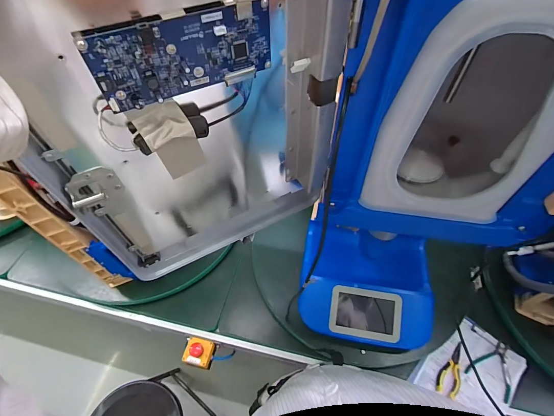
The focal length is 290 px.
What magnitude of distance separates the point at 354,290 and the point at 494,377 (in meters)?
0.46

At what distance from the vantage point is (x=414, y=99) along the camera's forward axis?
0.34 metres

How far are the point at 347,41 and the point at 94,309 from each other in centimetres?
99.4

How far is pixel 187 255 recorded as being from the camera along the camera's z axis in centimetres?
52.0

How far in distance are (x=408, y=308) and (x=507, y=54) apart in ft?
2.12

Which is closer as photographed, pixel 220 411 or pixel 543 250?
pixel 543 250

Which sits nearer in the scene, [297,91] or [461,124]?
[297,91]

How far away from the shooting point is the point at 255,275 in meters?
0.95

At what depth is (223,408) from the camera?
4.078 feet

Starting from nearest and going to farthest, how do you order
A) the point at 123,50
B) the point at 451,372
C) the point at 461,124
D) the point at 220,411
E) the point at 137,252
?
the point at 123,50
the point at 137,252
the point at 461,124
the point at 451,372
the point at 220,411

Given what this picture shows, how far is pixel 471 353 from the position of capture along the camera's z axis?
84.3 cm

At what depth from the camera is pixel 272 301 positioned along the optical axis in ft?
2.90

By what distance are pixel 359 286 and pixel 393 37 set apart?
65.8 cm

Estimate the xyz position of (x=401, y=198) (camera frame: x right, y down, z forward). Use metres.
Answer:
(0.193, -0.015, 0.445)

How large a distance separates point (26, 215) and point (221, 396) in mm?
1071

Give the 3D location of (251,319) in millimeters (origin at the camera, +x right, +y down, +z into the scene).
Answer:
(-80, 355, 908)

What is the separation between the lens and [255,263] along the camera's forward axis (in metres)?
0.97

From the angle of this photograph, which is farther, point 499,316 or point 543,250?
point 499,316

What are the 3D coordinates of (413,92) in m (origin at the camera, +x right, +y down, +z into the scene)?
(0.159, -0.134, 0.334)

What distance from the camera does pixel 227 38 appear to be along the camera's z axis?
27.9cm

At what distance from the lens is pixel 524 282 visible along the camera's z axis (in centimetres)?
83.6

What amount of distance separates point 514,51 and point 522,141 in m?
0.13

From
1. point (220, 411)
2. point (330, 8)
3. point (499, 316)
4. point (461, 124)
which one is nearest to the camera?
point (330, 8)
